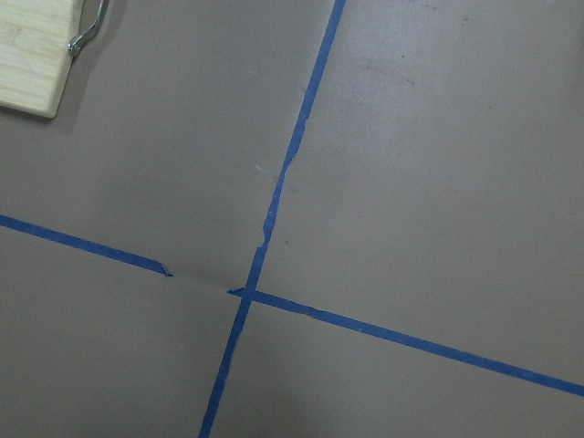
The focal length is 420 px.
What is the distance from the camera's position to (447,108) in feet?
1.369

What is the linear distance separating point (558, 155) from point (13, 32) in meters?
0.536

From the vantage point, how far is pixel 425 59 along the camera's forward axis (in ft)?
1.375

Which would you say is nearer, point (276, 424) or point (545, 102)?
point (276, 424)

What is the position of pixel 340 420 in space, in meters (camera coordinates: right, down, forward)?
(0.045, 0.190, 0.396)

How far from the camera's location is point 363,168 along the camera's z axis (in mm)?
410

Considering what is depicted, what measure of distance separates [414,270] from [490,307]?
8.2 cm

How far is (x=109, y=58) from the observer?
40.4 cm

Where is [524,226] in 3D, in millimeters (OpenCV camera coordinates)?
(227, 9, 414)

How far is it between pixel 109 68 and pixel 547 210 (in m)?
0.449

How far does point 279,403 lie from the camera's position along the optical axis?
15.53 inches

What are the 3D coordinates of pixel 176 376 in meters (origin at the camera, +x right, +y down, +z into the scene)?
(-0.108, 0.147, 0.392)

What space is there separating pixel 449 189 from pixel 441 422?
22.3 cm

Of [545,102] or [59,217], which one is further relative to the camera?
[545,102]

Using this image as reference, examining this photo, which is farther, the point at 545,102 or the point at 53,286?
the point at 545,102

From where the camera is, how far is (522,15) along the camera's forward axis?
0.426 meters

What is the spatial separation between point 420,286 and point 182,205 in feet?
0.787

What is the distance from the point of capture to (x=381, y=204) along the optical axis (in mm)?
409

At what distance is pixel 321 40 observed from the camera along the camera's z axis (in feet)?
1.363

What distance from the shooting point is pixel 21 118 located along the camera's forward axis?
1.305 ft

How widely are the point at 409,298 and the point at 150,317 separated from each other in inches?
9.67
